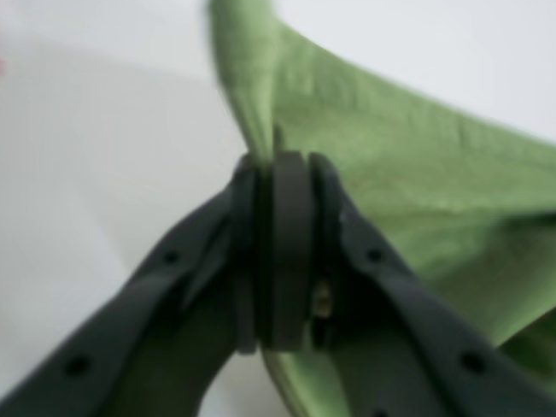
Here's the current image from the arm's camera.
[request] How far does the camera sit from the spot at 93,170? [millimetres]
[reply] About 184 millimetres.
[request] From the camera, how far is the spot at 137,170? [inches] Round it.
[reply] About 7 inches.
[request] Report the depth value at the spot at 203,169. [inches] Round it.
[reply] About 7 inches.
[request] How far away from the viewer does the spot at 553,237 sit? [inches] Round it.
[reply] About 7 inches.
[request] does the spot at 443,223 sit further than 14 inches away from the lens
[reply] No.
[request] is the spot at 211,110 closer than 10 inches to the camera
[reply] Yes.
